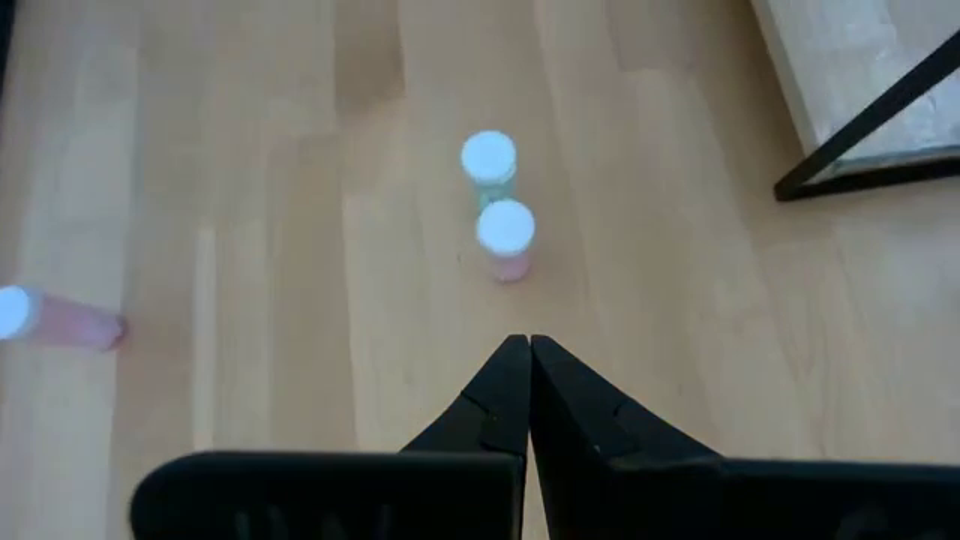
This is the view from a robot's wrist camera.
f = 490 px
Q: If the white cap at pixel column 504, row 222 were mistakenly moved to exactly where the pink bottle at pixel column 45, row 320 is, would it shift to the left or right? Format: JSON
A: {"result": "left"}
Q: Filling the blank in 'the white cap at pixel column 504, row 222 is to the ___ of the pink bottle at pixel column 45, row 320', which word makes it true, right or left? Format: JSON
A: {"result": "right"}
